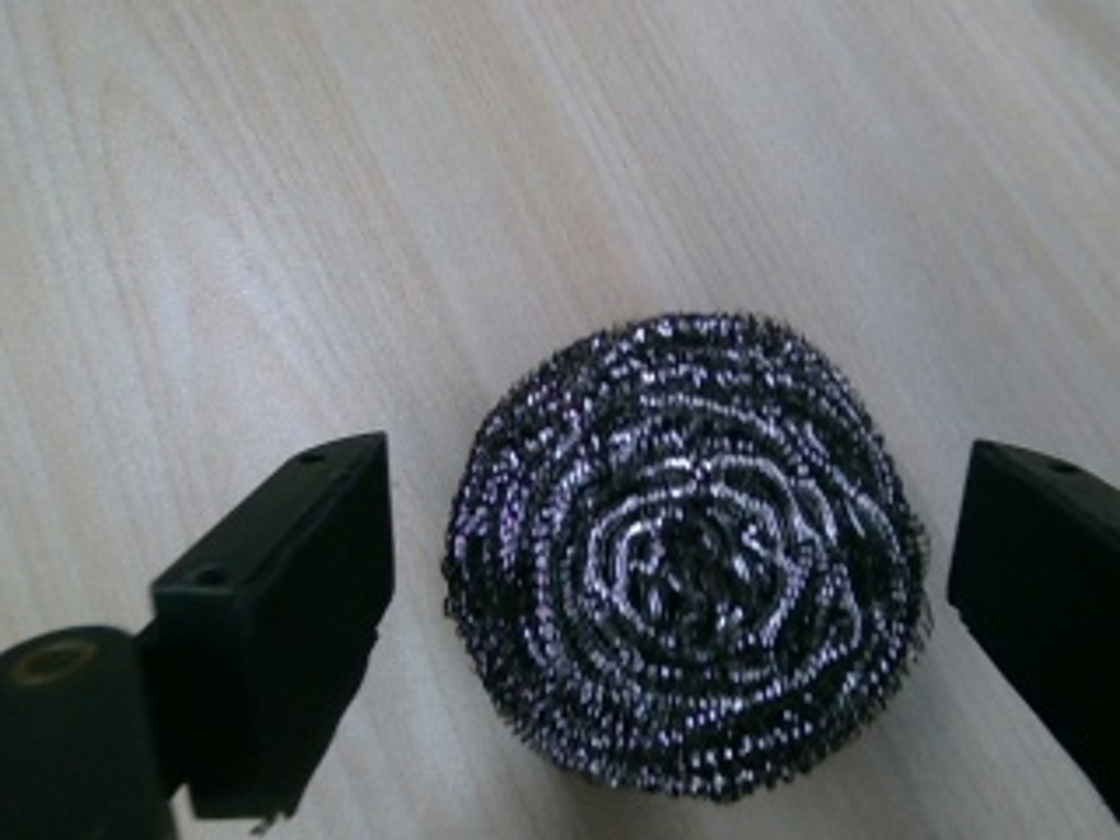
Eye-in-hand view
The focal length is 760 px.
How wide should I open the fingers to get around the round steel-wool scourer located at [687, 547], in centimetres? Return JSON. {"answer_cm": 5.4}
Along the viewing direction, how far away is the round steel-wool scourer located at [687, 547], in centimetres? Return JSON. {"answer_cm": 8.3}
